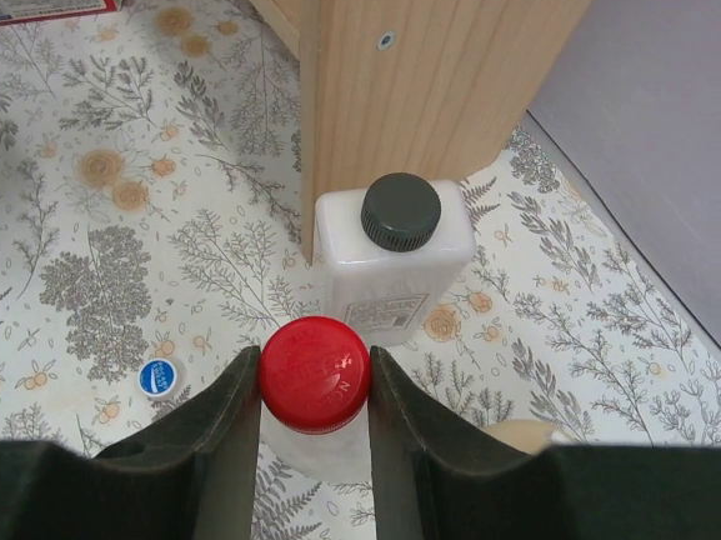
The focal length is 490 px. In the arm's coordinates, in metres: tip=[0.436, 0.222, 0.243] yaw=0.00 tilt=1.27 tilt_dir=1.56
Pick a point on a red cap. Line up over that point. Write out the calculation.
Red cap: pixel (314, 360)
Where the gripper would land: (317, 359)
Error right in the picture ≈ -0.002 m
Error up in the picture ≈ -0.006 m
Picture right, in the arm's axes = (cos(yaw), sin(yaw)) = (cos(0.00), sin(0.00)) = (1.000, 0.000)
Picture up, in the arm's axes = (-sin(yaw), cos(yaw)) = (0.000, 1.000)
Move = error right * picture right + error up * picture up = -0.002 * (1.000, 0.000) + (-0.006) * (0.000, 1.000) = (-0.002, -0.006) m
Goal = tip + move = (0.436, 0.222) + (-0.002, -0.006) = (0.434, 0.216) m
Distance to move = sqrt((-0.002)^2 + (-0.006)^2) = 0.006 m
Already lined up (within 0.02 m)? 0.006 < 0.02, so yes
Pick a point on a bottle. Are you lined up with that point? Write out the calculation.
Bottle: pixel (394, 240)
Where the gripper would land: (317, 359)
Error right in the picture ≈ 0.036 m
Error up in the picture ≈ 0.068 m
Picture right, in the arm's axes = (cos(yaw), sin(yaw)) = (cos(0.00), sin(0.00)) = (1.000, 0.000)
Picture up, in the arm's axes = (-sin(yaw), cos(yaw)) = (0.000, 1.000)
Move = error right * picture right + error up * picture up = 0.036 * (1.000, 0.000) + 0.068 * (0.000, 1.000) = (0.036, 0.068) m
Goal = tip + move = (0.436, 0.222) + (0.036, 0.068) = (0.472, 0.290) m
Distance to move = sqrt(0.036^2 + 0.068^2) = 0.077 m
Lined up (within 0.02 m)? 0.077 >= 0.02, so no
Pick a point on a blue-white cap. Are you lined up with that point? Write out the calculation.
Blue-white cap: pixel (159, 373)
Where the gripper would land: (317, 359)
Error right in the picture ≈ -0.108 m
Error up in the picture ≈ 0.045 m (as if seen from straight overhead; perspective puts the point's pixel below the landing spot)
Picture right, in the arm's axes = (cos(yaw), sin(yaw)) = (cos(0.00), sin(0.00)) = (1.000, 0.000)
Picture up, in the arm's axes = (-sin(yaw), cos(yaw)) = (0.000, 1.000)
Move = error right * picture right + error up * picture up = -0.108 * (1.000, 0.000) + 0.045 * (0.000, 1.000) = (-0.108, 0.045) m
Goal = tip + move = (0.436, 0.222) + (-0.108, 0.045) = (0.328, 0.267) m
Distance to move = sqrt((-0.108)^2 + 0.045^2) = 0.117 m
Lined up (within 0.02 m)? 0.117 >= 0.02, so no
